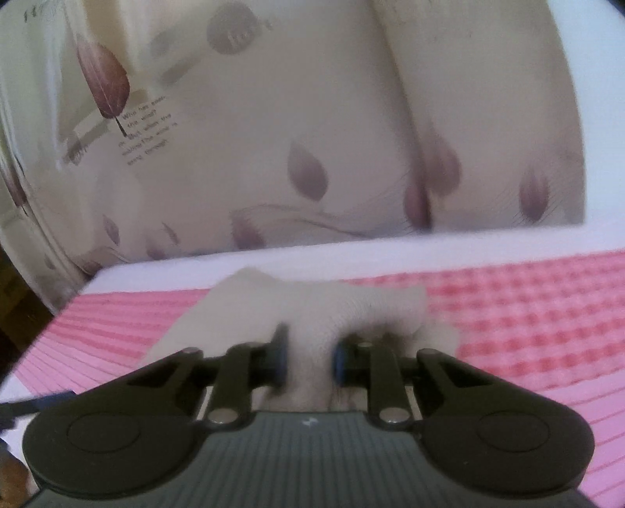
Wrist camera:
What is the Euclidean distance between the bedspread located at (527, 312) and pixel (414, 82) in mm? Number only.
249
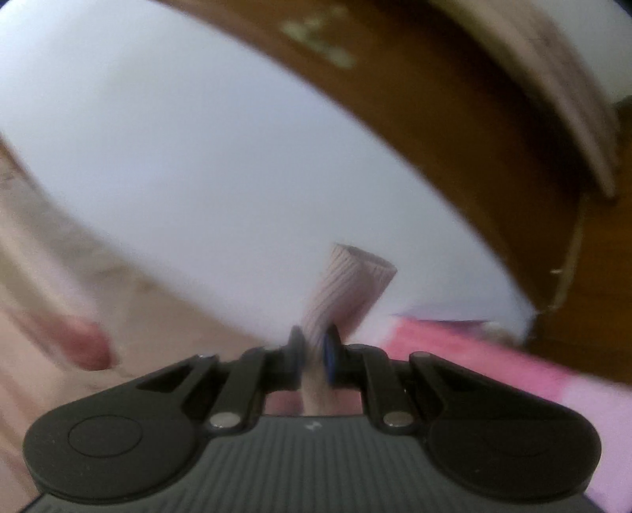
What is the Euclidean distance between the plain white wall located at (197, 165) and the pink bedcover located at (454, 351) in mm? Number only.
447
